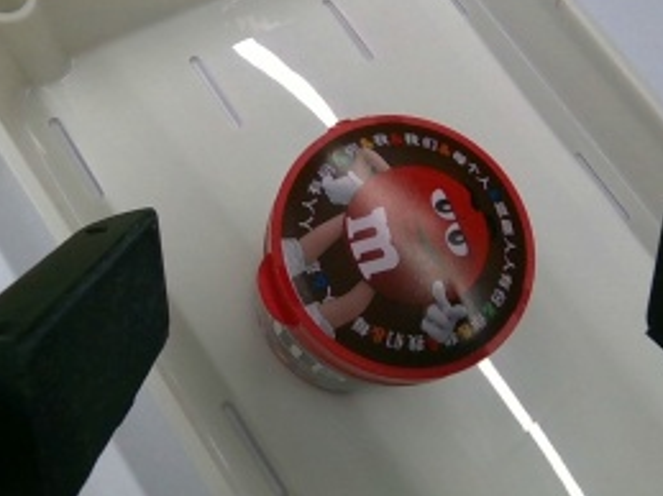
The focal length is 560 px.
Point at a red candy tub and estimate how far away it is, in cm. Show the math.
Pixel: (392, 274)
Edges: (396, 116), (396, 384)
Span in pixels = 384 - 116 = 268 px
True span ≈ 6.4 cm
Distance from the camera = focal length × true span / span in pixels = 560 × 6.4 / 268 = 13.4 cm
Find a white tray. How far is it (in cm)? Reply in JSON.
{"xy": [157, 67], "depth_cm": 21.2}
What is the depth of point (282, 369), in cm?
18.5
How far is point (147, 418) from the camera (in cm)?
17.3
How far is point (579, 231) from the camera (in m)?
0.23
